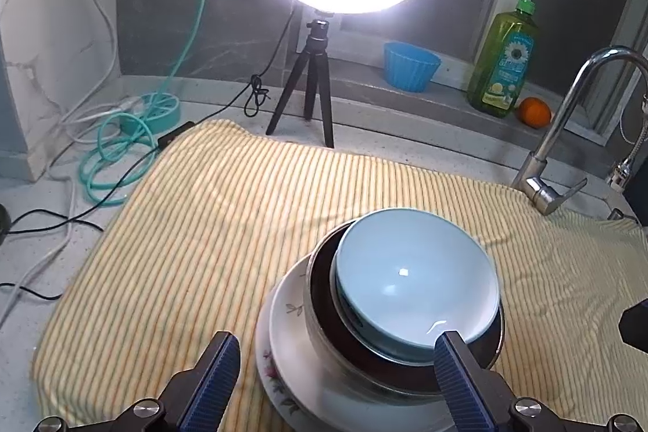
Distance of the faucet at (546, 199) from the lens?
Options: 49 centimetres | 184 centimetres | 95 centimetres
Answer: 49 centimetres
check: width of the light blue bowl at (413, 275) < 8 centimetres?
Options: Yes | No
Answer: No
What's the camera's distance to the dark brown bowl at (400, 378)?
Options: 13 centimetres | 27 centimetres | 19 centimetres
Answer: 19 centimetres
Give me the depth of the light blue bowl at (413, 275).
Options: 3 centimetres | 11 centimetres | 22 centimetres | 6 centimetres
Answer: 22 centimetres
